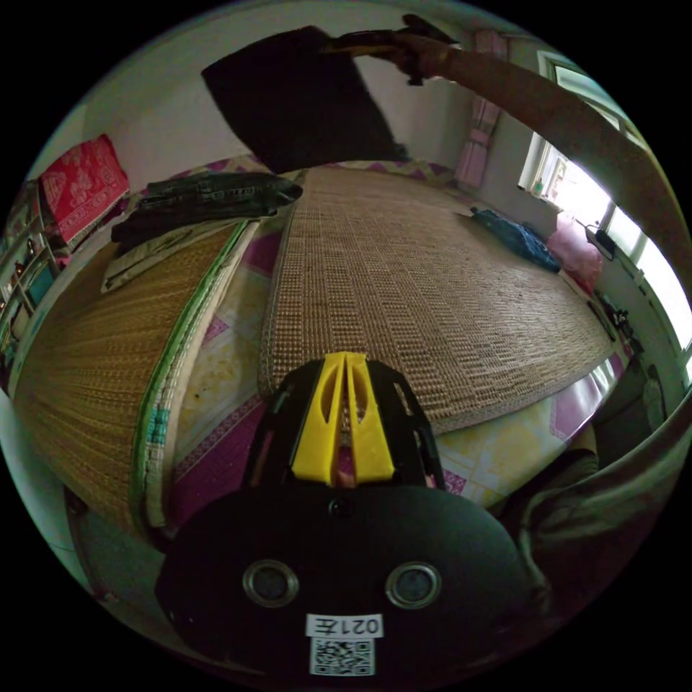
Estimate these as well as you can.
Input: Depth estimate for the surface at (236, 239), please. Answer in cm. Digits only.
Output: 37.0
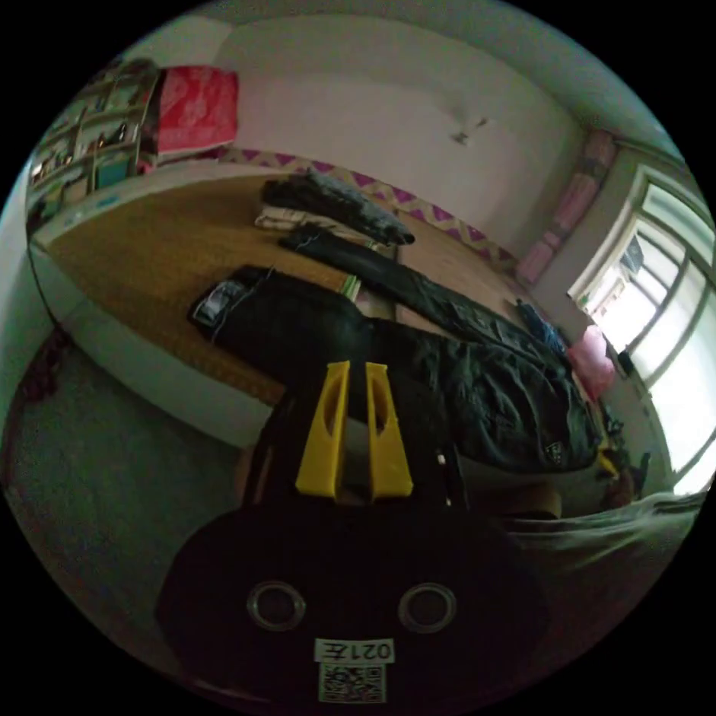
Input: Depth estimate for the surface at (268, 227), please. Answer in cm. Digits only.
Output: 49.4
